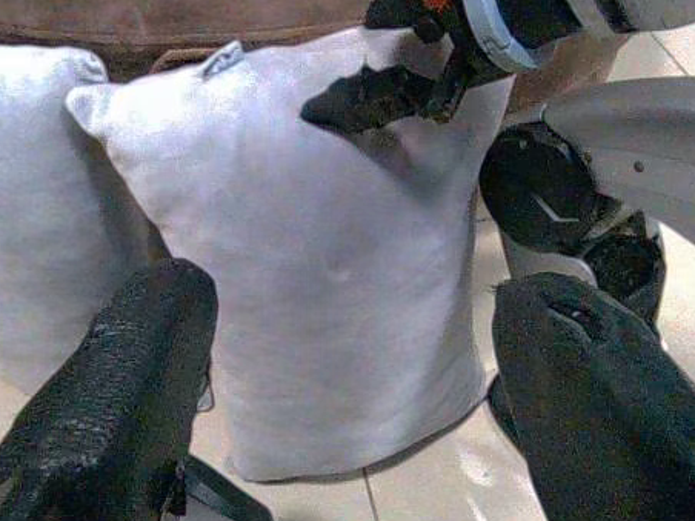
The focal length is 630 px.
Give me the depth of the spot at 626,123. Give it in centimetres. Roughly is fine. 35 cm
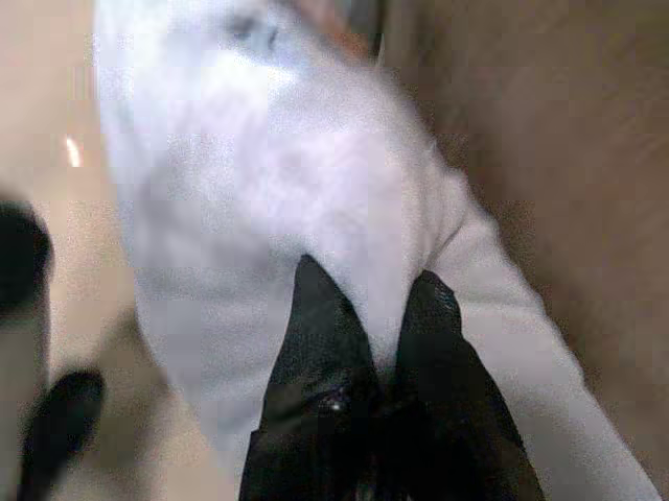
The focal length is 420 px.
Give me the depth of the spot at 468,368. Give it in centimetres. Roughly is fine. 6 cm
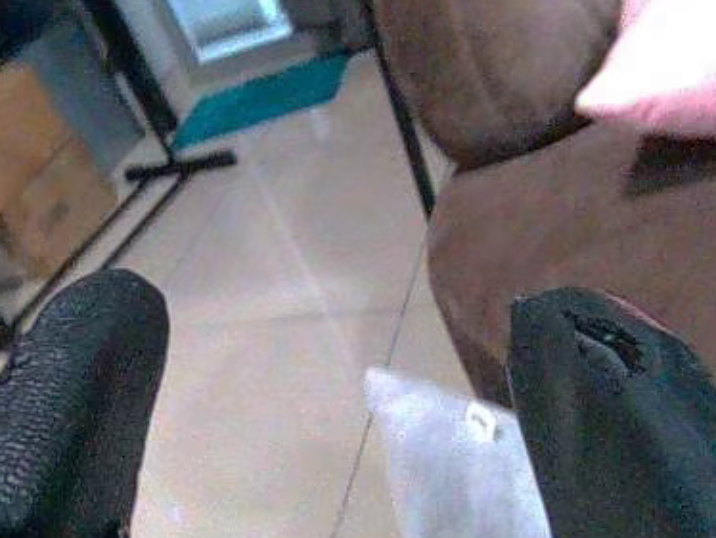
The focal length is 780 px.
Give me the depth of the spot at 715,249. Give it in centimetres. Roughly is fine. 51 cm
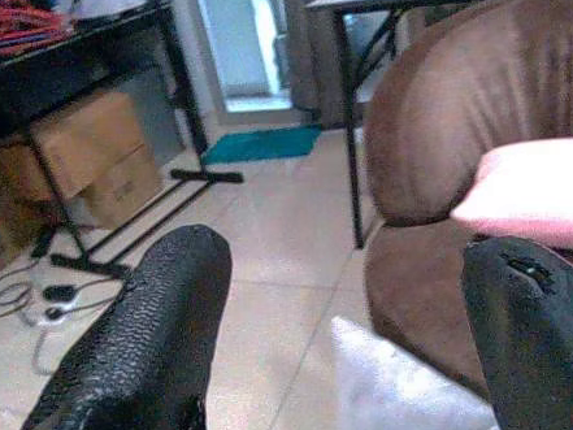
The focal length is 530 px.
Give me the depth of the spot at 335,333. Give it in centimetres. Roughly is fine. 78 cm
